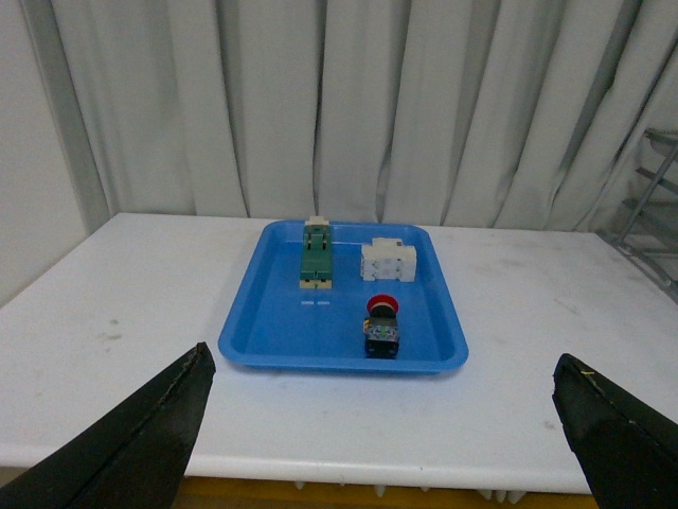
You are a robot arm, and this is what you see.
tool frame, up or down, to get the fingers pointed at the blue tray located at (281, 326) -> Move down.
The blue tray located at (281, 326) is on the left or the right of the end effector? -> Left, that's it.
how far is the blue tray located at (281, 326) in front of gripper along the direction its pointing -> The blue tray located at (281, 326): 0.331 metres.
